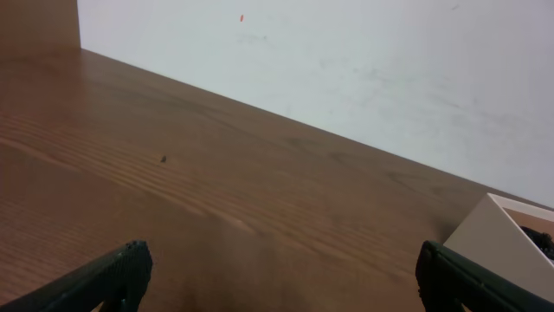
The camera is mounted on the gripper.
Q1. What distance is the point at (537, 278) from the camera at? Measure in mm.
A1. Approximately 243 mm

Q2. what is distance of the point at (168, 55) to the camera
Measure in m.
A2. Approximately 0.595 m

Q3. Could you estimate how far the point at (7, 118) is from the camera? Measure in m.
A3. Approximately 0.365 m

